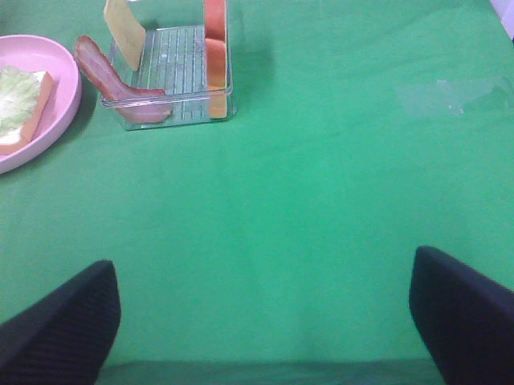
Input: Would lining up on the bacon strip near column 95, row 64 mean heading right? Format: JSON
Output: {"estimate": false}
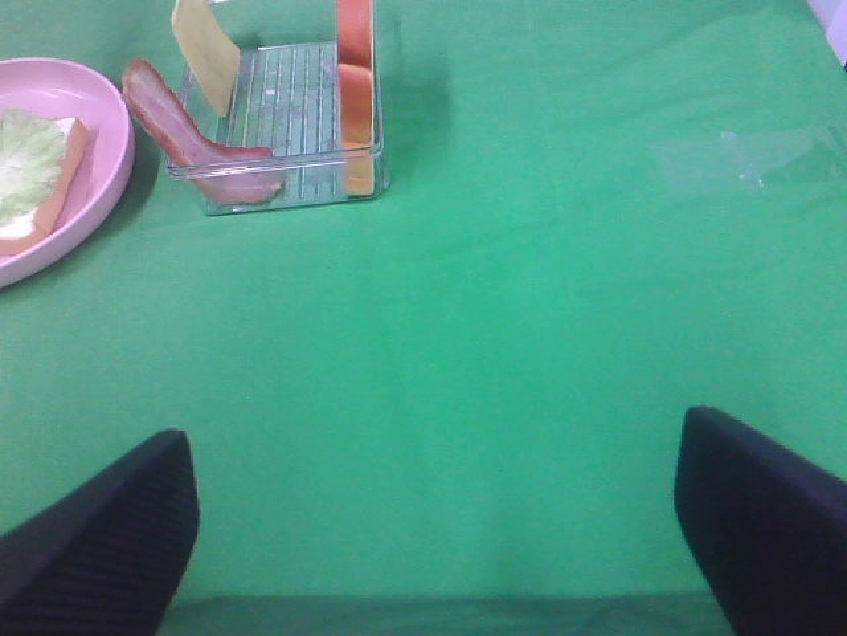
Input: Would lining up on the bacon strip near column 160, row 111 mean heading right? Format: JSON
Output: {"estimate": false}
